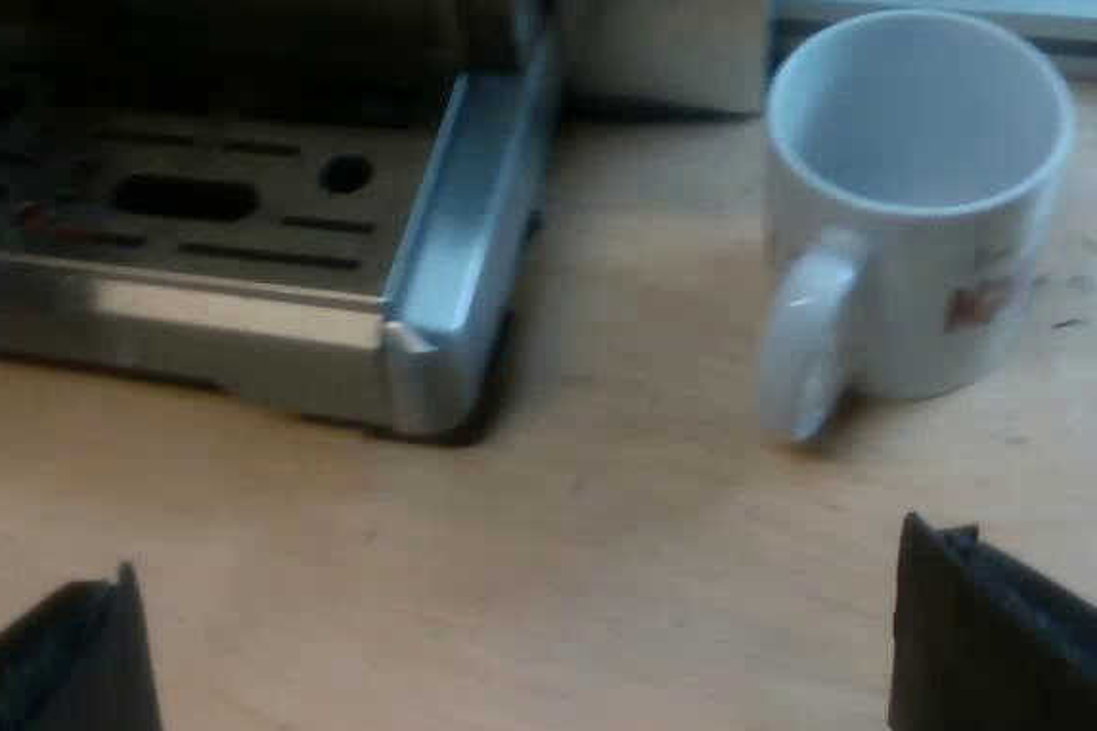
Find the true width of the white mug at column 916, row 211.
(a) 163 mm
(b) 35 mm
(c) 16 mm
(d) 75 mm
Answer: (d)
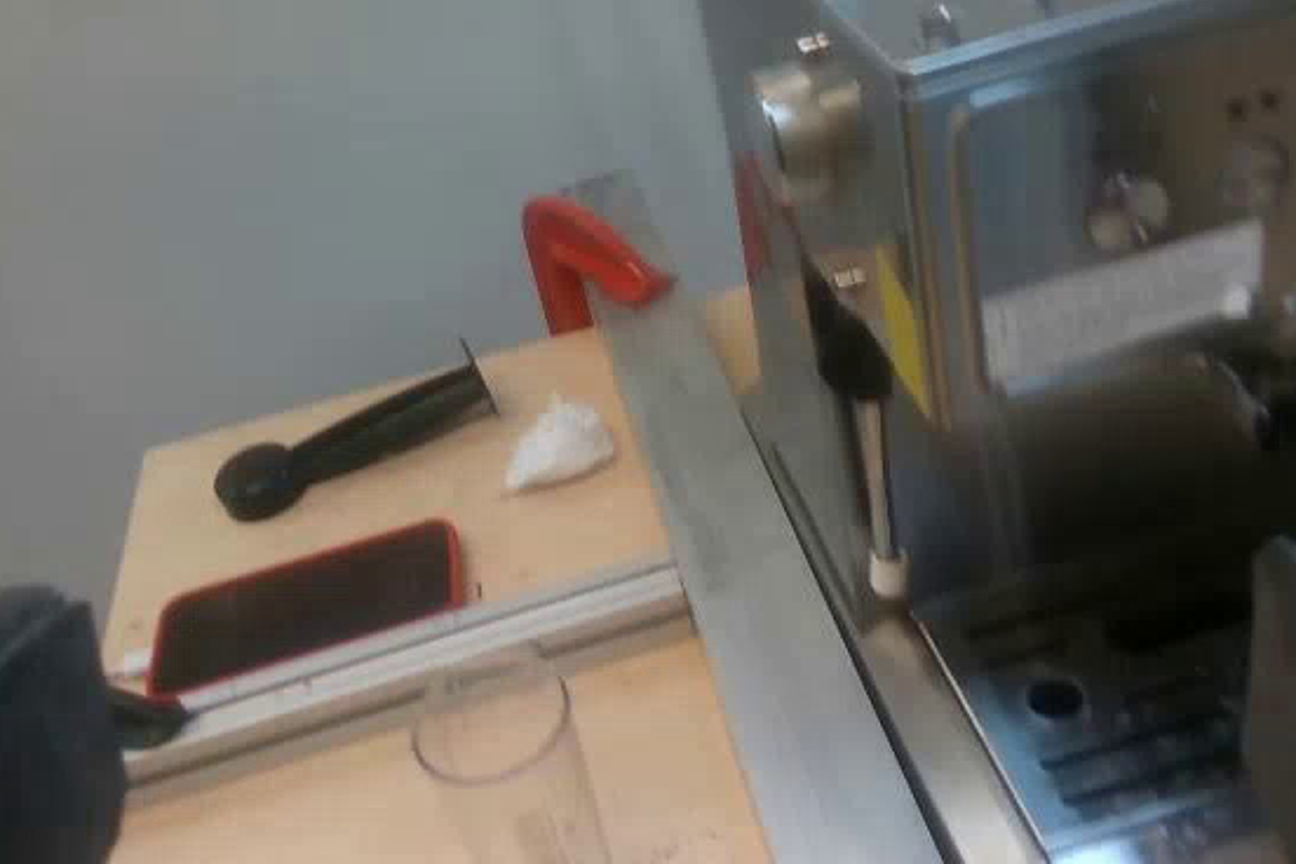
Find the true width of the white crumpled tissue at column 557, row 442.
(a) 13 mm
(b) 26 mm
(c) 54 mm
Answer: (c)
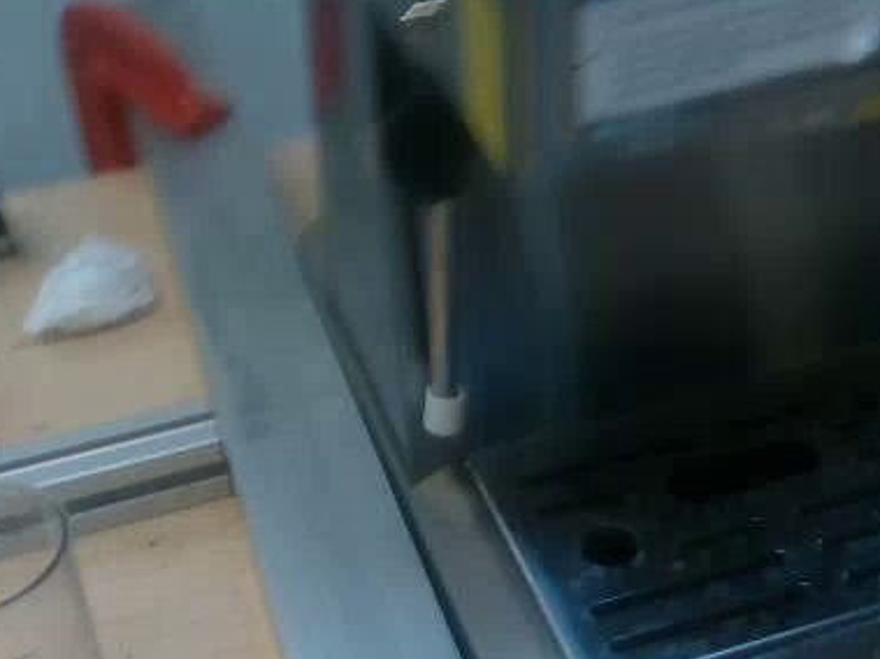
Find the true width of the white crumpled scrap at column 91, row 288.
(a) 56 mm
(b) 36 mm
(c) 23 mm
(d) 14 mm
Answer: (a)
